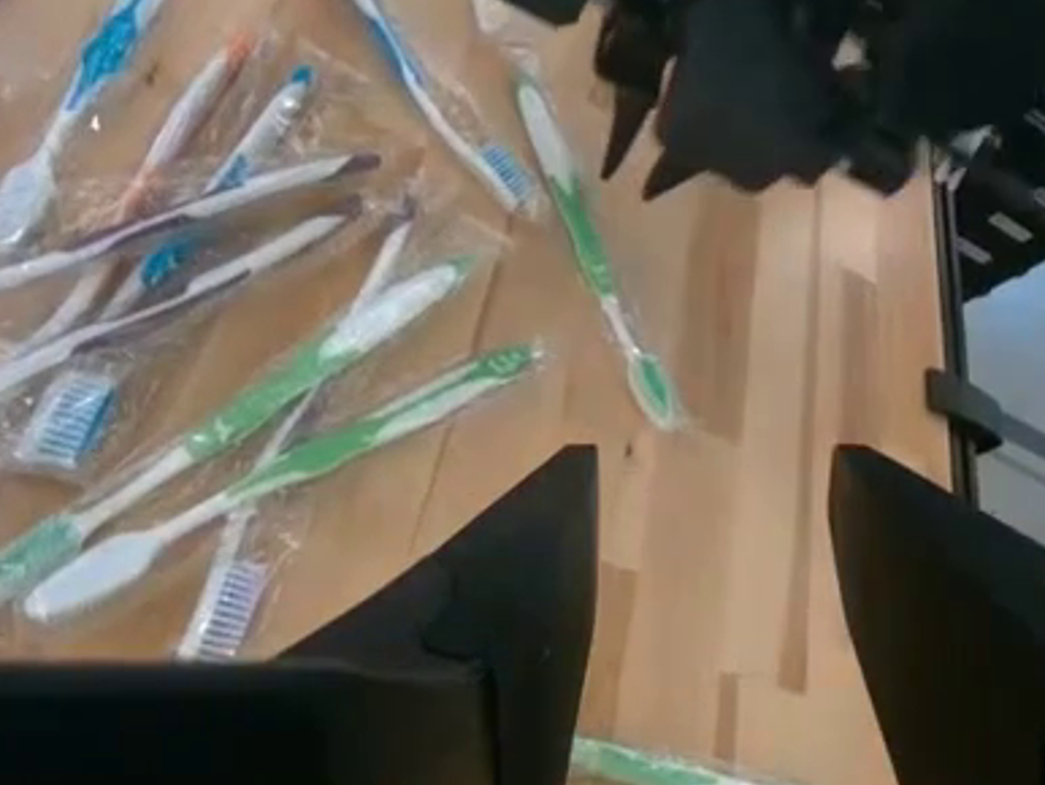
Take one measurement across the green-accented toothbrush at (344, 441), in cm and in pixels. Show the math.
Real size ≈ 18.6 cm
Edge pixels: (24, 613), (528, 344)
Apparent size = sqrt((528 - 24)^2 + (613 - 344)^2) = 571 px
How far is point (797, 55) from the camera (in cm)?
28.7
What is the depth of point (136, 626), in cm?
24.8
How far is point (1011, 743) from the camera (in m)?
0.065
